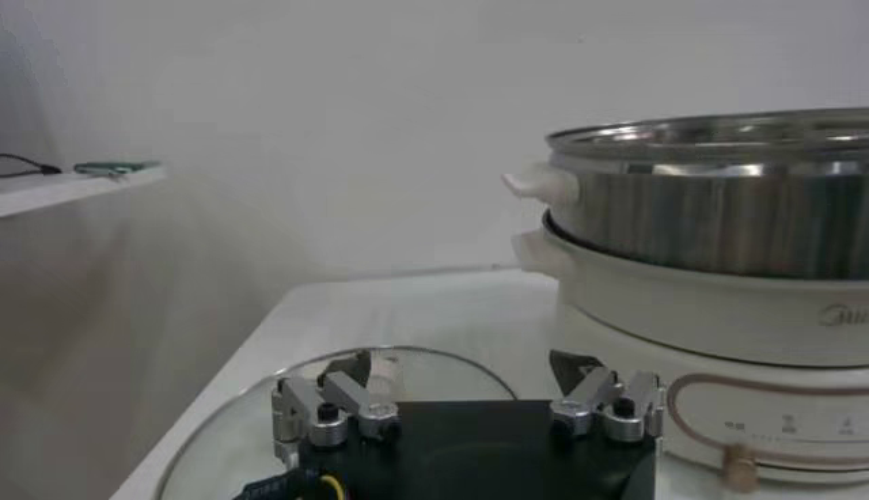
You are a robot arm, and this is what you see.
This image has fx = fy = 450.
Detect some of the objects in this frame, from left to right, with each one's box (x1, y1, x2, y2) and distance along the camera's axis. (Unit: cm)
1. white electric cooker: [504, 110, 869, 490], 24.5 cm
2. stainless steel steamer pot: [543, 109, 869, 280], 22.3 cm

